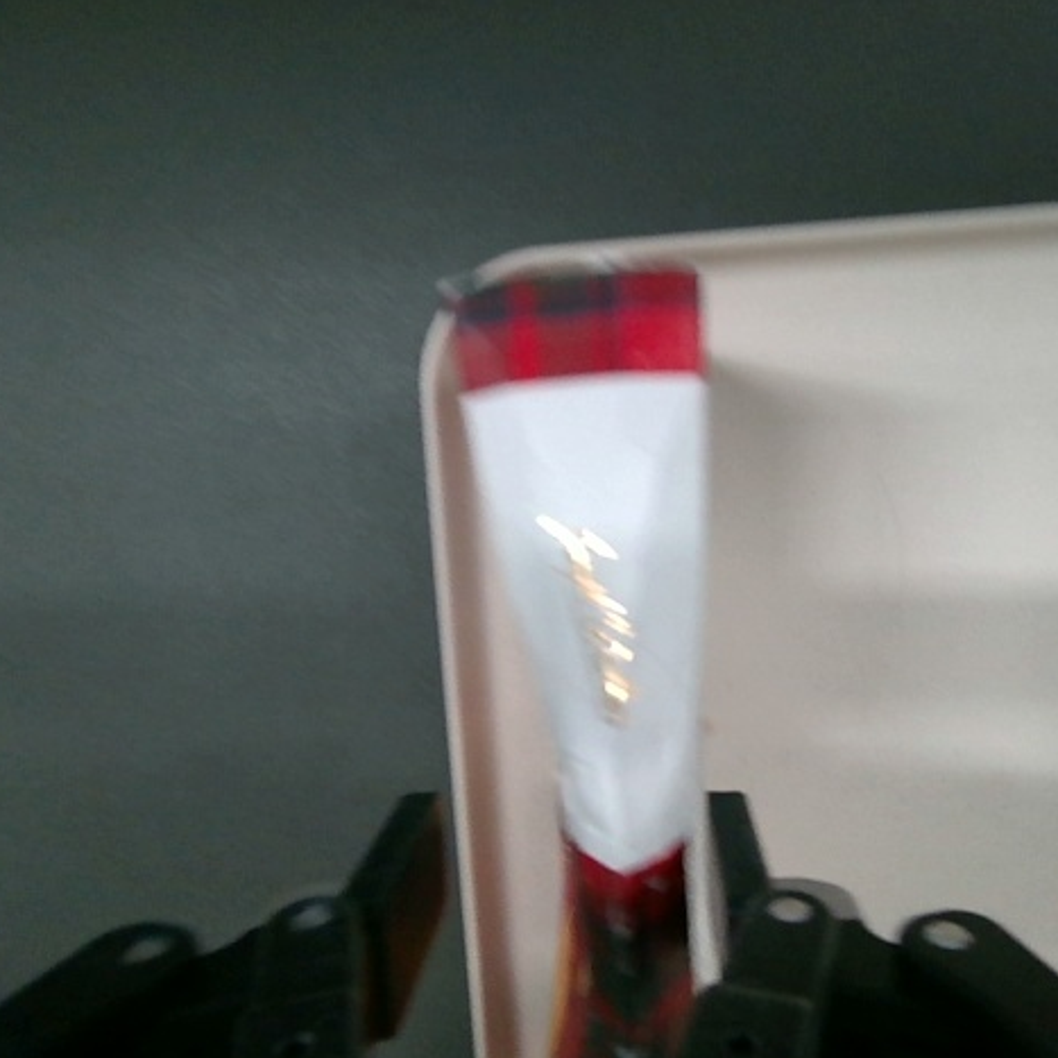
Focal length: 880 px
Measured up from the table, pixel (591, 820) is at 0.093 meters.
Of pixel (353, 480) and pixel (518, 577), pixel (518, 577) is higher.
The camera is 0.241 meters above the table.
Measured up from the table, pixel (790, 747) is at 0.000 meters.
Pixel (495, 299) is 0.092 meters above the table.
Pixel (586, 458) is 0.098 meters above the table.
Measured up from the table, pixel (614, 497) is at 0.099 meters.
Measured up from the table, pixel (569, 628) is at 0.097 meters.
